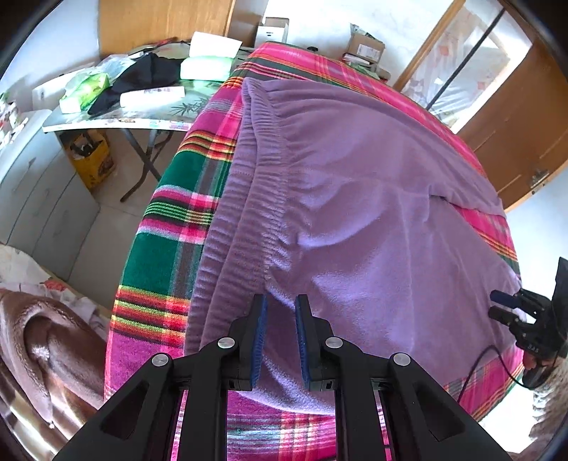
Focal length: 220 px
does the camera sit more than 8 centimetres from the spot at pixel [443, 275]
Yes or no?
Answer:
yes
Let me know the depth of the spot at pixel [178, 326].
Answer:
~11.5 centimetres
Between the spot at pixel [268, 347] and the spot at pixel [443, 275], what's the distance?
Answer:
~19.8 centimetres
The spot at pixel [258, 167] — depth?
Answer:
~16.1 centimetres
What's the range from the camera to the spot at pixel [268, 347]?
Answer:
~11.4 centimetres
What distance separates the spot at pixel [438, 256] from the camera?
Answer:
~19.4 centimetres
